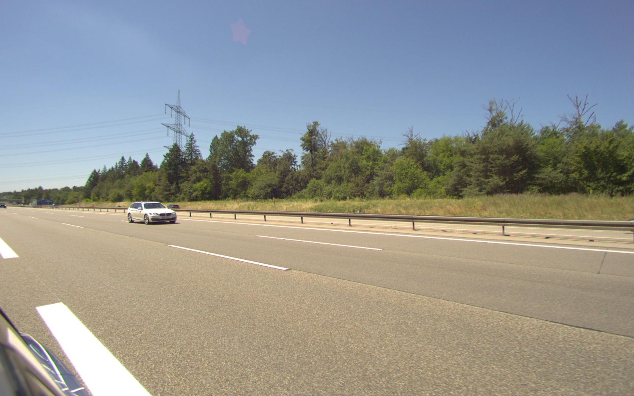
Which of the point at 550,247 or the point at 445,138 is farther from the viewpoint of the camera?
the point at 445,138

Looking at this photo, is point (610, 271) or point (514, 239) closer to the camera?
point (610, 271)

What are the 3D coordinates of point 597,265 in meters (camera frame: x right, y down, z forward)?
(6.18, 1.44, 7.14)

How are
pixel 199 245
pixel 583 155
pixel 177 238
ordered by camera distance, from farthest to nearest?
pixel 583 155, pixel 177 238, pixel 199 245

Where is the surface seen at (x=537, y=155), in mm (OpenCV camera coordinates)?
(31146, -5576, 45558)

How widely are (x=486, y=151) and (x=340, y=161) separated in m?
36.0

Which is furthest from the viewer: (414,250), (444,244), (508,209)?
(508,209)

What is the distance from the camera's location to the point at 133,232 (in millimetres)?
16832

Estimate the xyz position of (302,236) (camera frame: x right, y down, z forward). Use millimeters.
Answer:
(-411, 1620, 13914)

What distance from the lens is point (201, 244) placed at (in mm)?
11644

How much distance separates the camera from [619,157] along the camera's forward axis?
3754 centimetres

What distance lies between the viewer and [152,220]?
24463 millimetres

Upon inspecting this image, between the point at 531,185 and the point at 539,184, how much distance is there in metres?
4.29

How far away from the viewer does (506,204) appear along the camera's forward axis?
33.7 meters

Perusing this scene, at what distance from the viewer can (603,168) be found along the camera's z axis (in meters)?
37.2

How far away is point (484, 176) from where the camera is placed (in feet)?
161

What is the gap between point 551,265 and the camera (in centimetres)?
723

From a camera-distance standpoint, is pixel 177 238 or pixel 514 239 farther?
pixel 177 238

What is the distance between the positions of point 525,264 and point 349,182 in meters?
71.0

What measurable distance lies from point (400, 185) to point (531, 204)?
28635mm

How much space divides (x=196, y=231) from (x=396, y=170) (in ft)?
165

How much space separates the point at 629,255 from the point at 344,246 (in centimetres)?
742

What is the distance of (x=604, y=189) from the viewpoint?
37301 mm
